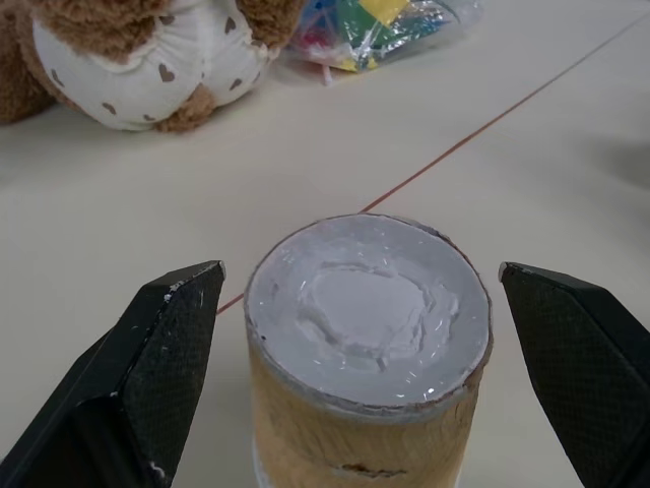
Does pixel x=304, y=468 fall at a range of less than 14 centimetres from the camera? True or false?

true

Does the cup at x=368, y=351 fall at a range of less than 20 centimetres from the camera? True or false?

true

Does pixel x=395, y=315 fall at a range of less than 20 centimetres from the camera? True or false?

true

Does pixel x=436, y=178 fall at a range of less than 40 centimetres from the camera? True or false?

true

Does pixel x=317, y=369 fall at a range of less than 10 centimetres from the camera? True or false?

true

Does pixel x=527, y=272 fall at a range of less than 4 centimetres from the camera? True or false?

false

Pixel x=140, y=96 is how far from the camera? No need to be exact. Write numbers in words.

twenty-five centimetres

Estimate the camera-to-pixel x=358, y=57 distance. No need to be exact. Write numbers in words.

thirty-six centimetres

